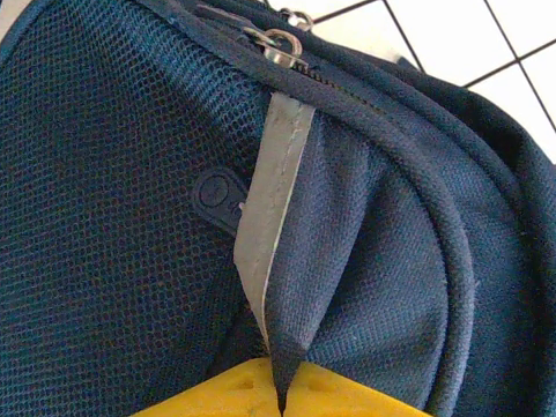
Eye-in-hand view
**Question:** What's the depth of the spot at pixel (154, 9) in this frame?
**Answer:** The camera is 0.104 m from the spot at pixel (154, 9).

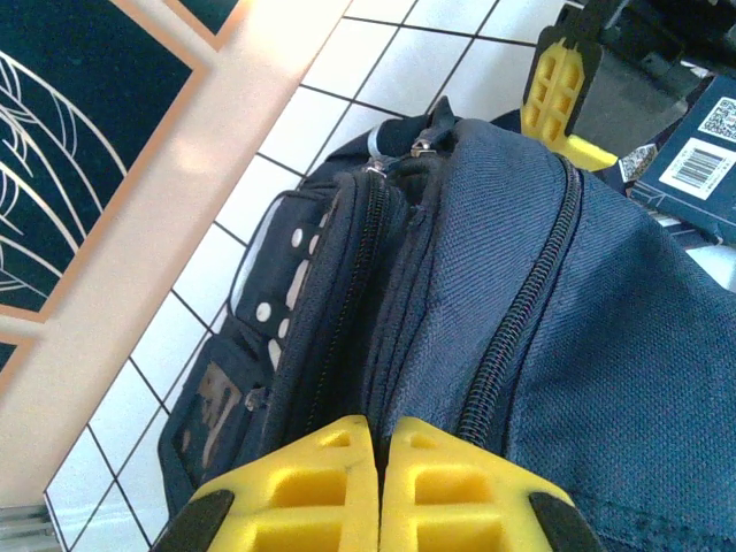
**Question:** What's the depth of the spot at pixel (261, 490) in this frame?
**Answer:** The camera is 0.065 m from the spot at pixel (261, 490).

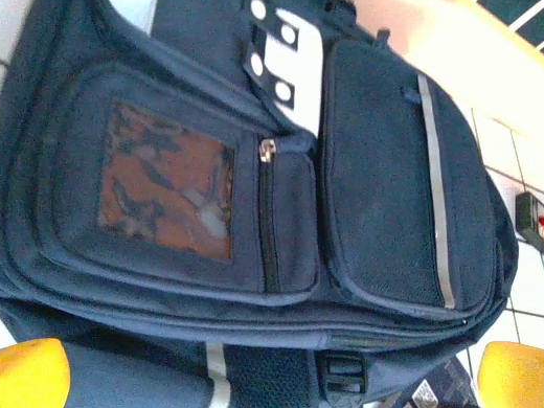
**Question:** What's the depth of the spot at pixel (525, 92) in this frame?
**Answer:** The camera is 0.590 m from the spot at pixel (525, 92).

